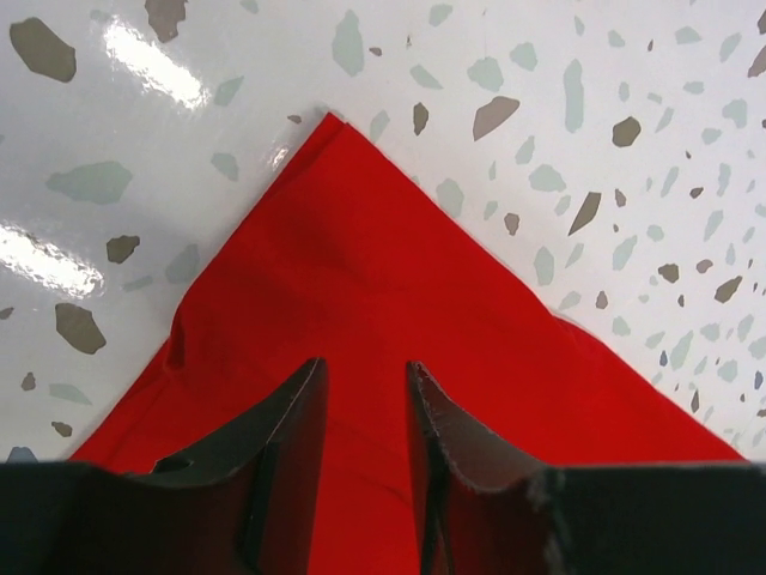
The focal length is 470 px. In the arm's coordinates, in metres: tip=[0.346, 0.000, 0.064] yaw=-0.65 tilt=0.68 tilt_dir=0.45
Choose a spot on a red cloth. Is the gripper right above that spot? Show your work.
Red cloth: pixel (347, 270)
Going straight down, the gripper lands at: (324, 318)
Offset right in the image ≈ 0.010 m
Offset up in the image ≈ 0.019 m
Image right, in the arm's axes = (cos(yaw), sin(yaw)) = (cos(-0.65), sin(-0.65)) = (0.796, -0.605)
Image up, in the arm's axes = (-sin(yaw), cos(yaw)) = (0.605, 0.796)
Move = offset right * image right + offset up * image up = 0.010 * (0.796, -0.605) + 0.019 * (0.605, 0.796) = (0.019, 0.009) m
New position = tip + move = (0.346, 0.000) + (0.019, 0.009) = (0.365, 0.009) m
Distance to move = sqrt(0.019^2 + 0.009^2) = 0.021 m
Lined up (within 0.02 m)? 0.021 >= 0.02, so no
